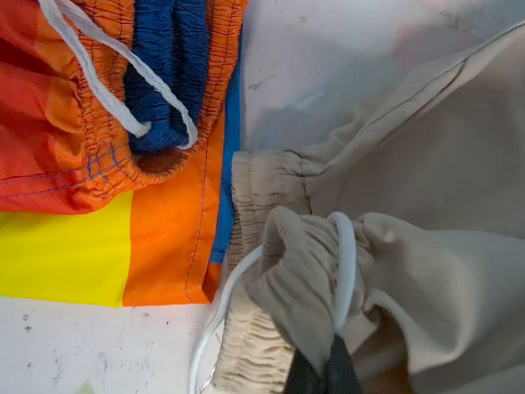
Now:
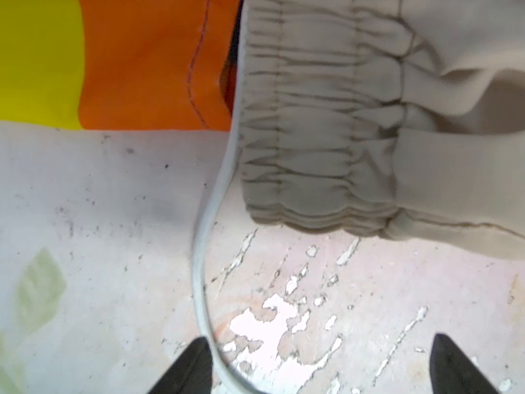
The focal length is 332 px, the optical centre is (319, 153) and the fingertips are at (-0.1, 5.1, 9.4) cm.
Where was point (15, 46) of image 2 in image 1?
[94, 267]
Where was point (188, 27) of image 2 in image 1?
[185, 252]
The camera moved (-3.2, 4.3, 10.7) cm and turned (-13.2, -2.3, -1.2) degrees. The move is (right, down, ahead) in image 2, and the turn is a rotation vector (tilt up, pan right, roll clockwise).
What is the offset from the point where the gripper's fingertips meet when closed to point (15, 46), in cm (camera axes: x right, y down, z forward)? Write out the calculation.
Match in image 1: (94, 267)
Lens distortion: small, but non-square pixels can throw off triangulation
Depth by eye ≈ 9.9 cm
Right of the camera ≈ -9.0 cm
Down from the camera ≈ -3.0 cm
From the fingertips = (right, down, depth) − fingertips = (-9.0, -3.0, 9.9) − (-0.1, 5.1, 9.4) = (-8.9, -8.1, 0.5) cm
If I closed now, would that point be between the fingertips? no
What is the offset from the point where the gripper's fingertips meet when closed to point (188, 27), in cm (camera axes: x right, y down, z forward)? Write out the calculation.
Match in image 1: (185, 252)
Lens distortion: small, but non-square pixels can throw off triangulation
Depth by eye ≈ 10.4 cm
Right of the camera ≈ -4.1 cm
Down from the camera ≈ -3.7 cm
From the fingertips = (right, down, depth) − fingertips = (-4.1, -3.7, 10.4) − (-0.1, 5.1, 9.4) = (-4.0, -8.8, 1.0) cm
If I closed now, would that point be between the fingertips? no
